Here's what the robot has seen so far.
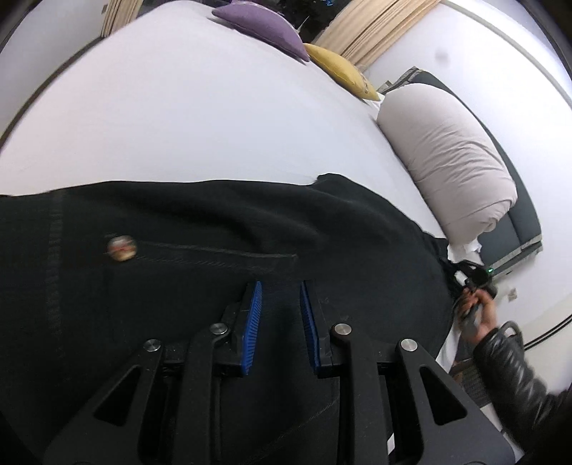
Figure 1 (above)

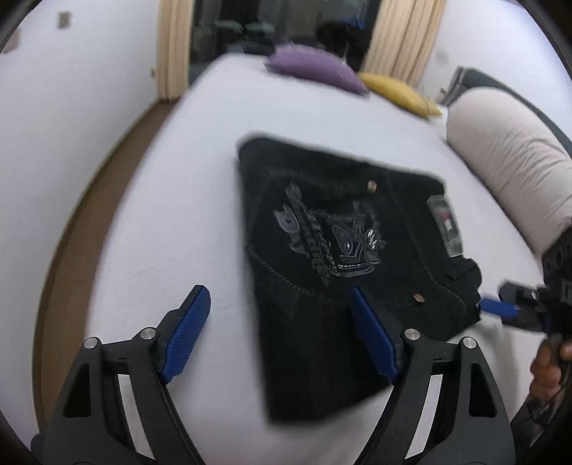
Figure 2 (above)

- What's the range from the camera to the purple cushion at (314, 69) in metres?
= 0.69
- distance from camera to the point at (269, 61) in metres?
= 0.71
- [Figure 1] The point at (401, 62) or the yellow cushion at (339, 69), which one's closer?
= yellow cushion at (339, 69)
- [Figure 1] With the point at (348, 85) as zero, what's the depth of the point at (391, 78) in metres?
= 1.41
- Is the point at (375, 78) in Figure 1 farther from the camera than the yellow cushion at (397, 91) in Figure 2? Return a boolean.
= true
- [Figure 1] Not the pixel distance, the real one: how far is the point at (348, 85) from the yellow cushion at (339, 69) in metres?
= 0.11
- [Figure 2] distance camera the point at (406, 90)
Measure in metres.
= 0.87
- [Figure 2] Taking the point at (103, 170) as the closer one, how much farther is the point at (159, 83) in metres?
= 0.57
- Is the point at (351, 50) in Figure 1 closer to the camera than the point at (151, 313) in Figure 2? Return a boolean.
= false
